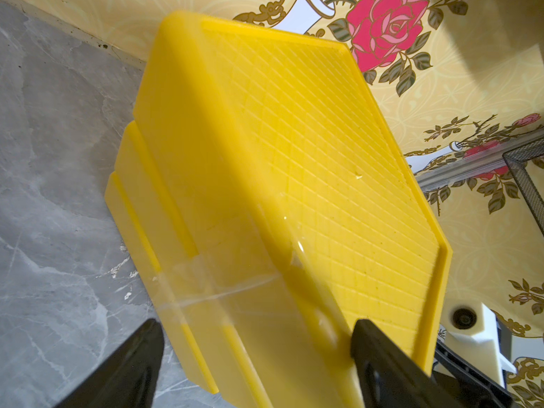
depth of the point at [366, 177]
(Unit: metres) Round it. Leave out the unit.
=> 0.16
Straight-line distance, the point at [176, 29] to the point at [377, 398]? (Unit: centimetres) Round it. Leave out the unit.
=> 14
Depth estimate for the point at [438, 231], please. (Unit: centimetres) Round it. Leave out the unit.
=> 22
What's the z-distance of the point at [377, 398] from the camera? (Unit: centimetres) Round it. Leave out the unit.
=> 8
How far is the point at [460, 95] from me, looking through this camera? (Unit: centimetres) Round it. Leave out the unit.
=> 50
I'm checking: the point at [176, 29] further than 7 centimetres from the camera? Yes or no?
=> Yes.
